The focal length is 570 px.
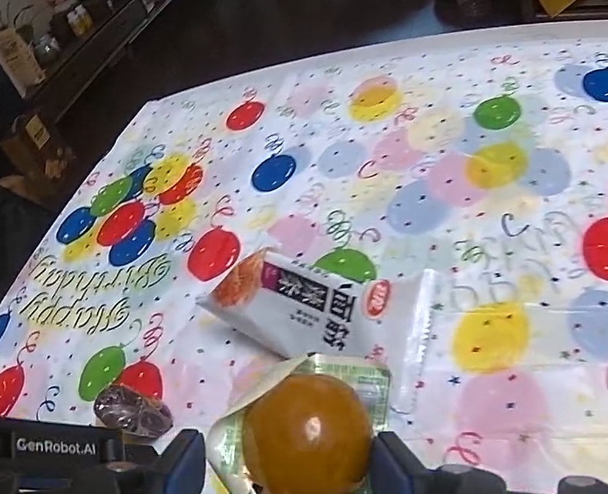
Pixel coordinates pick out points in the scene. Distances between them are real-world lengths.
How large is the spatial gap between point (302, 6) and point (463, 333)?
2803mm

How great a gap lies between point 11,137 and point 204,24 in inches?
55.17

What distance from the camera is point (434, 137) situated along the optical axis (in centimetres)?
41.2

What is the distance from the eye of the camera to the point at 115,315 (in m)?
0.386

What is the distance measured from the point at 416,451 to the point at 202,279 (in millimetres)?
193

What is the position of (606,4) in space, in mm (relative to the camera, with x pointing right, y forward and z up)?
(1037, 1666, 865)

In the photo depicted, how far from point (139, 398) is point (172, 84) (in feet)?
7.924

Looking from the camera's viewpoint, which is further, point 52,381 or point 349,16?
point 349,16

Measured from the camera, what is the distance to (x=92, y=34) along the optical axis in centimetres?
269.3

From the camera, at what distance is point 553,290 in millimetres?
286

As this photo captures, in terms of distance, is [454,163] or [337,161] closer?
[454,163]

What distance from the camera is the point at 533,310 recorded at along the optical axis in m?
0.281

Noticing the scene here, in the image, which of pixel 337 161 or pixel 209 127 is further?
pixel 209 127

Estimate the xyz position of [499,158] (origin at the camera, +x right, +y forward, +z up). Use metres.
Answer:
(0.132, 0.374, 0.062)

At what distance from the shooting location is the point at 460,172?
1.234ft

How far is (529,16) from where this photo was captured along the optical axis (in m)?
1.759

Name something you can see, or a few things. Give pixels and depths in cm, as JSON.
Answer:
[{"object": "packaged egg", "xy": [307, 448], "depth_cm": 12.5}]

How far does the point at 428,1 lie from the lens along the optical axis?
7.833 ft
